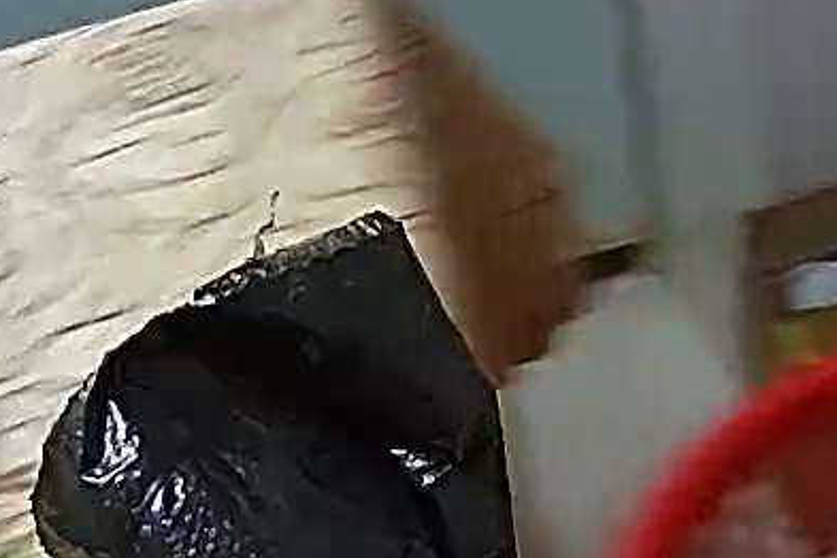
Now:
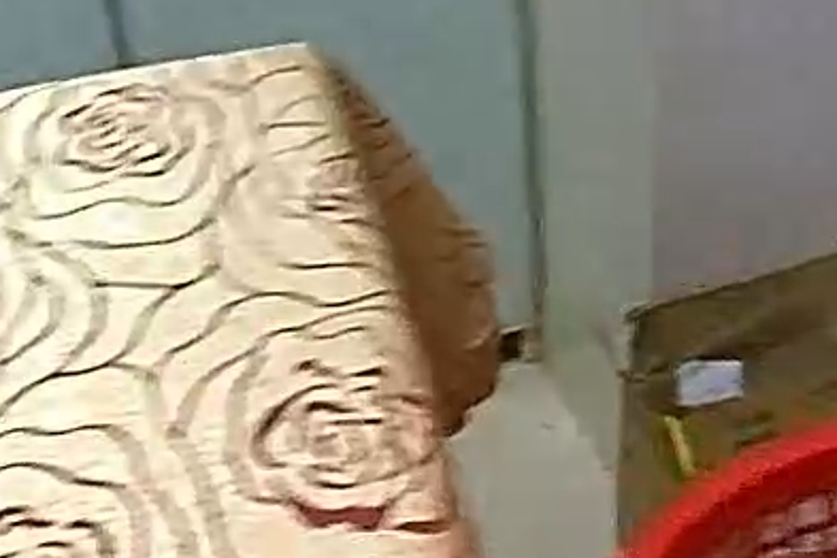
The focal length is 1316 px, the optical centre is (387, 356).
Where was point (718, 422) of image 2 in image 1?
[835, 325]
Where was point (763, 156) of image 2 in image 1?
out of view
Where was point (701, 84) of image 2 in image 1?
out of view
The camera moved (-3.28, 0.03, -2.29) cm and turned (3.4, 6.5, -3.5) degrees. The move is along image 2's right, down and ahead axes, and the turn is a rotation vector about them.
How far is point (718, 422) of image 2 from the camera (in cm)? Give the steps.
Same point in image 1: (835, 325)
Lens distortion: too large to triangulate
Depth by eye ≈ 105.1 cm
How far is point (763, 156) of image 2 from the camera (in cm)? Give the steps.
Same point in image 1: out of view, so can't triangulate
Depth by eye ≈ 106.7 cm
